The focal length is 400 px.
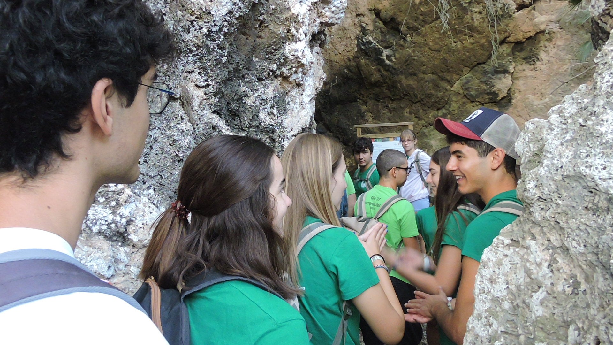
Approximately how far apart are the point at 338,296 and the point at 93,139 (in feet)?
3.90

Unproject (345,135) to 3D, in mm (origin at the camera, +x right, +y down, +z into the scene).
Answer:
(757, -708, 7785)

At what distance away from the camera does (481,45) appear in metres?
6.80

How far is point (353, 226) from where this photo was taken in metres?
2.38

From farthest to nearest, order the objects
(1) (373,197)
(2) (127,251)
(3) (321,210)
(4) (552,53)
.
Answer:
1. (4) (552,53)
2. (1) (373,197)
3. (2) (127,251)
4. (3) (321,210)

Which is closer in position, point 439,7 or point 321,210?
point 321,210

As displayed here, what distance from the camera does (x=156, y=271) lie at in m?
1.33

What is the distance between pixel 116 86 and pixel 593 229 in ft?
3.29

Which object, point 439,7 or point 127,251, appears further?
point 439,7

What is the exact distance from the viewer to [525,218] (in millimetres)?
1017

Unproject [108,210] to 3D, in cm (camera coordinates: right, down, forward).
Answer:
(-112, 21, 227)

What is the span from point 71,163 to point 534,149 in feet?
3.44

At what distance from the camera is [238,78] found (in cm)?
297

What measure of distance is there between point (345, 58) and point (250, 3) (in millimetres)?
5018

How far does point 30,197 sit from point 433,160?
2.94 metres

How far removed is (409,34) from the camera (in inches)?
279

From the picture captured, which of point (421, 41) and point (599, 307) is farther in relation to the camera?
point (421, 41)

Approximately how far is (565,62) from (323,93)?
162 inches

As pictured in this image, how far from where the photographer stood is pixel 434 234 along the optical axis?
9.37 feet

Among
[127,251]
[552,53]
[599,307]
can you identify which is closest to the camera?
[599,307]

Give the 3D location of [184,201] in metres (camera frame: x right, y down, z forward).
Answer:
(-0.43, 0.10, 1.40)

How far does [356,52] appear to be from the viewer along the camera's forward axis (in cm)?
751

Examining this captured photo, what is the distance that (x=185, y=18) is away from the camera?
263cm
